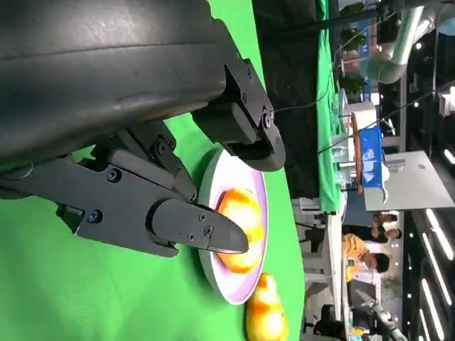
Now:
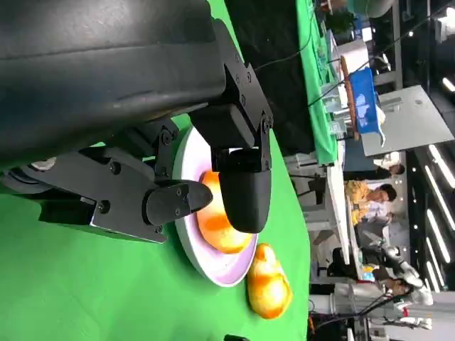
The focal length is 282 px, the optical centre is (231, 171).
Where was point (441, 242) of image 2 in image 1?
[435, 316]
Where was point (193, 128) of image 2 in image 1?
[224, 147]
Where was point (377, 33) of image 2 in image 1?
[384, 99]
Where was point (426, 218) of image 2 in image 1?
[420, 288]
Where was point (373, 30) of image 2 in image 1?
[381, 96]
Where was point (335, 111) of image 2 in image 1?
[341, 163]
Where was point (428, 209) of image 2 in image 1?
[423, 279]
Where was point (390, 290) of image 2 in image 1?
out of view
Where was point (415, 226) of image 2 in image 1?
[409, 295]
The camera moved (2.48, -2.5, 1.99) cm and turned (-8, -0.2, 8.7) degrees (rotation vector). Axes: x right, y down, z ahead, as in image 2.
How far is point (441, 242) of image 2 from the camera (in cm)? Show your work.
In image 1: (435, 316)
Lens distortion: small
With the camera's turn undone = (435, 316) rotated by (8, 0.2, -8.7) degrees = (442, 240)
Shift in y = 240 - 242 = -2 px, too small to triangulate
Estimated depth ≈ 469.8 cm
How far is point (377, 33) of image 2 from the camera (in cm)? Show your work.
In image 1: (384, 99)
Lens distortion: small
With the camera's turn undone = (384, 99) rotated by (8, 0.2, -8.7) degrees = (377, 31)
Shift in y = 31 - 33 = -2 px, too small to triangulate
Estimated depth ≈ 501.0 cm
